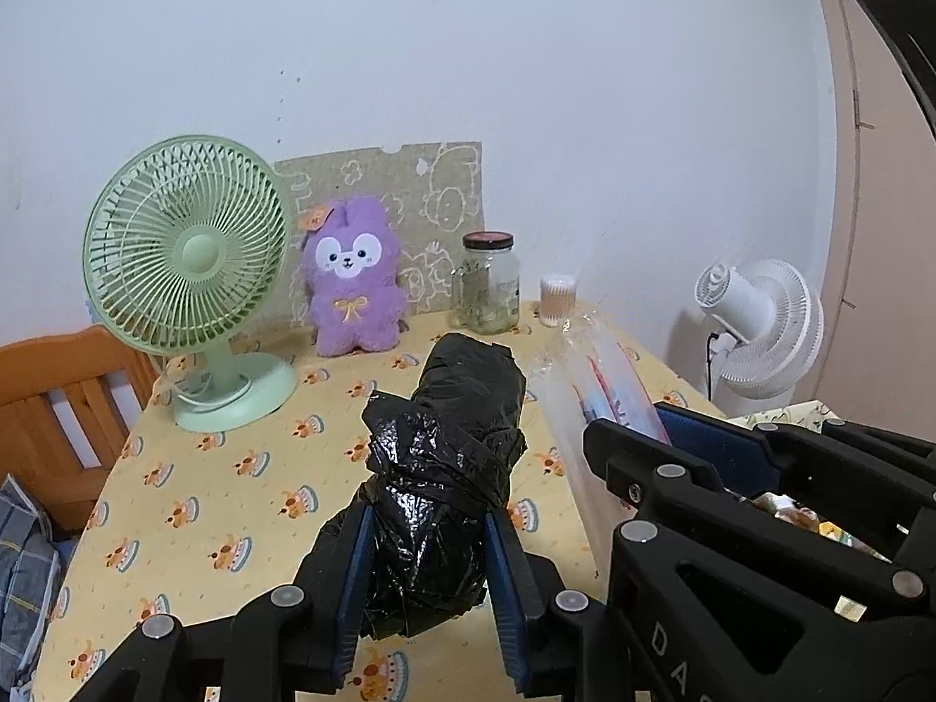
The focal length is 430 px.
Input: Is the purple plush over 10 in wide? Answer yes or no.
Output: no
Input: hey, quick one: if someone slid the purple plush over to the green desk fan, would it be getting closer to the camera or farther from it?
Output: closer
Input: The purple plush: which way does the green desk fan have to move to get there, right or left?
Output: right
